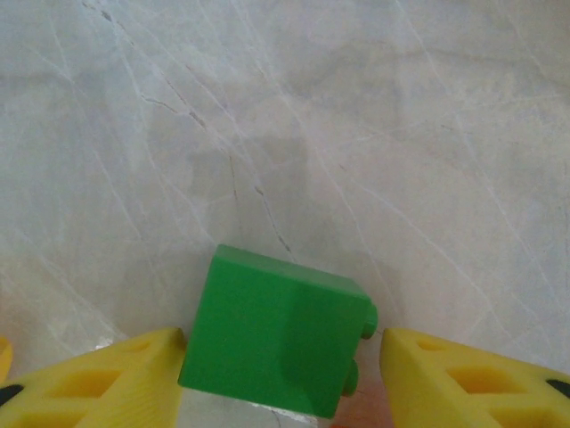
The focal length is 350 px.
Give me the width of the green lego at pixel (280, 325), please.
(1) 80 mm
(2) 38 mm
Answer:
(2)
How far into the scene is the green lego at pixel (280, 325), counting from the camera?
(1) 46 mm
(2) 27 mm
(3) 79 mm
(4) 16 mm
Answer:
(3)
